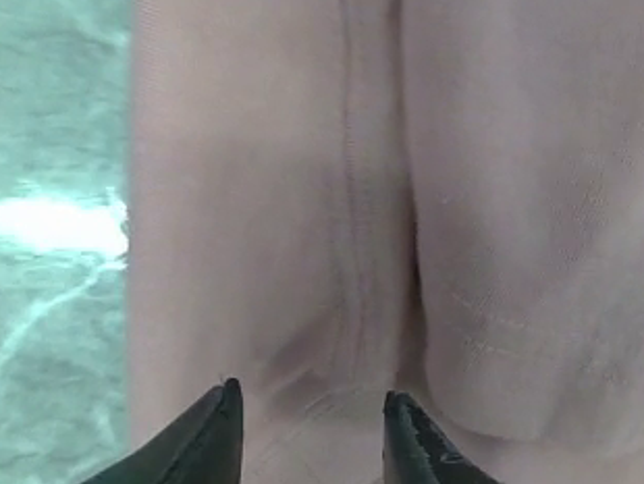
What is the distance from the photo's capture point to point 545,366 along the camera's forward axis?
0.158m

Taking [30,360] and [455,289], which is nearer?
[455,289]

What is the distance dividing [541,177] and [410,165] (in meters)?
0.024

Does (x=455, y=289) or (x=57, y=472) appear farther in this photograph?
(x=57, y=472)

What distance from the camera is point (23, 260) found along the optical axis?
16.8 cm

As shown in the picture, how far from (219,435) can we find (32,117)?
7.4 centimetres

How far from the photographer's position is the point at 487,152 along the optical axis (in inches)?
5.68

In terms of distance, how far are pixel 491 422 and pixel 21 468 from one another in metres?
0.107

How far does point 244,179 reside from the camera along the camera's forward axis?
0.158 metres

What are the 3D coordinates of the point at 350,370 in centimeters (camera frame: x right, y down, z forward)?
(0.6, 2.7, 17.0)

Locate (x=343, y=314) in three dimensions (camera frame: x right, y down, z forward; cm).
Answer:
(0.5, 1.5, 16.6)

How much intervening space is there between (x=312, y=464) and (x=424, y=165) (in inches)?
2.91

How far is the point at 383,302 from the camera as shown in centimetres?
16.4

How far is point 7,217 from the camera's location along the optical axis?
0.542 feet

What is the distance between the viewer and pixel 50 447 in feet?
0.600

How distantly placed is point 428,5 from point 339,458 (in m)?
0.098

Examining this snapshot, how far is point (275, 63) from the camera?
0.497 feet

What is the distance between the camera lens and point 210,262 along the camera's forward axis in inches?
6.47

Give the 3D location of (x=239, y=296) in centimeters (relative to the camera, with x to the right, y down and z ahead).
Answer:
(-1.7, 1.1, 16.6)

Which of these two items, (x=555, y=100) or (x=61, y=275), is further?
(x=61, y=275)

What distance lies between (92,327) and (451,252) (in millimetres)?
78
